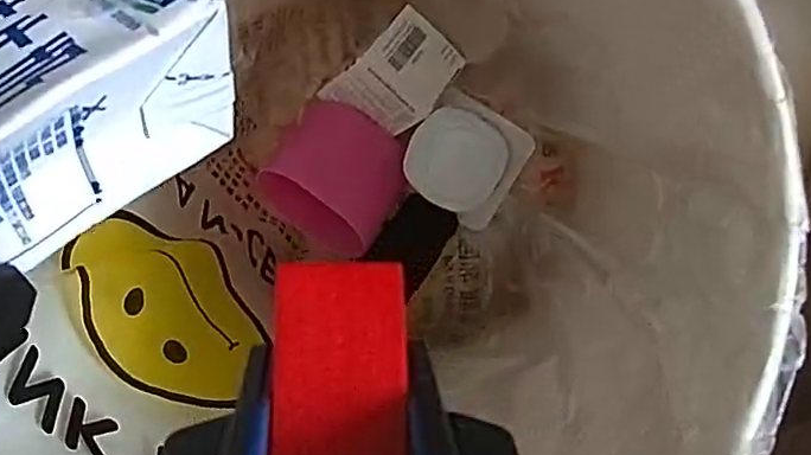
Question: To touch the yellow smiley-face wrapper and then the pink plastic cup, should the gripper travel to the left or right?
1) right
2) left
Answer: 1)

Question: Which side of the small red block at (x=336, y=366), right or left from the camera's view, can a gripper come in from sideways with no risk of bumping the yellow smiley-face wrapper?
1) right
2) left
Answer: 1)

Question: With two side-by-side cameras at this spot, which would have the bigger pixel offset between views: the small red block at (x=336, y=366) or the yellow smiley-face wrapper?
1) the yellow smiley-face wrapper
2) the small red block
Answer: 2)

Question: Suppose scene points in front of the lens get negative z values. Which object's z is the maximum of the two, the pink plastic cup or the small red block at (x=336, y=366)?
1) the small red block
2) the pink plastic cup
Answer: 1)

